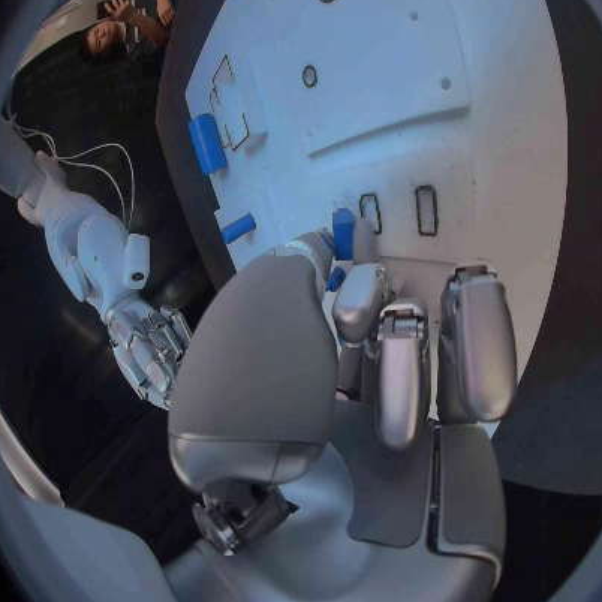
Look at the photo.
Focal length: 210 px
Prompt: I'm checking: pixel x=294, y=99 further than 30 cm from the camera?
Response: No.

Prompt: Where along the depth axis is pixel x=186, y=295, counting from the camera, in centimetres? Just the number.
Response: 115.1

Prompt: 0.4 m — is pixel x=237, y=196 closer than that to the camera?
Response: Yes.

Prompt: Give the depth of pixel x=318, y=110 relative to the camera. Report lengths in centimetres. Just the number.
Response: 10.9

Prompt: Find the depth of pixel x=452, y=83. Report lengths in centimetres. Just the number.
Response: 5.2

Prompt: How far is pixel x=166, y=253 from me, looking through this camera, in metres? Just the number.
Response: 0.994

